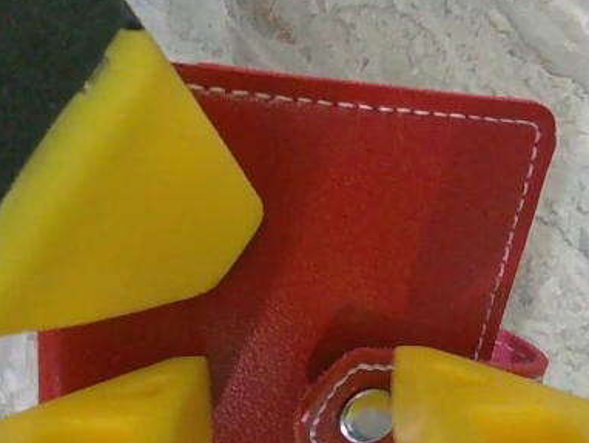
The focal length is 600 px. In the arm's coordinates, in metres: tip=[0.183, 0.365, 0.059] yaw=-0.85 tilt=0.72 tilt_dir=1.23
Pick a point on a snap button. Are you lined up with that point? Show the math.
Snap button: pixel (367, 415)
Going straight down, the gripper lands at: (301, 380)
Error right in the picture: about 0.010 m
Error up in the picture: about -0.006 m
Picture right, in the arm's axes = (cos(yaw), sin(yaw)) = (cos(-0.85), sin(-0.85)) = (0.660, -0.751)
Picture up, in the arm's axes = (-sin(yaw), cos(yaw)) = (0.751, 0.660)
Move = error right * picture right + error up * picture up = 0.010 * (0.660, -0.751) + (-0.006) * (0.751, 0.660) = (0.002, -0.011) m
Target = tip + move = (0.183, 0.365) + (0.002, -0.011) = (0.185, 0.354) m
Distance to move = sqrt(0.002^2 + (-0.011)^2) = 0.011 m
Lined up (within 0.02 m)? 0.011 < 0.02, so yes
